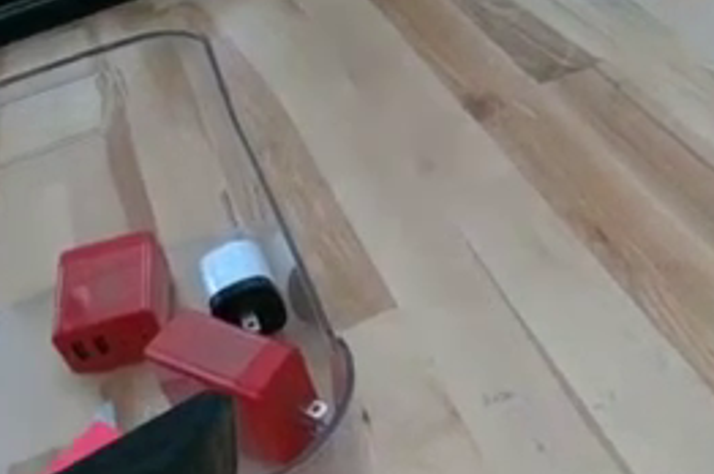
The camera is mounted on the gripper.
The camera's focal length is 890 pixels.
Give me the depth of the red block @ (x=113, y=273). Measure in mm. Approximately 390 mm.
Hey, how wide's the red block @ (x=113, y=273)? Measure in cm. Somewhere near 5.0 cm.
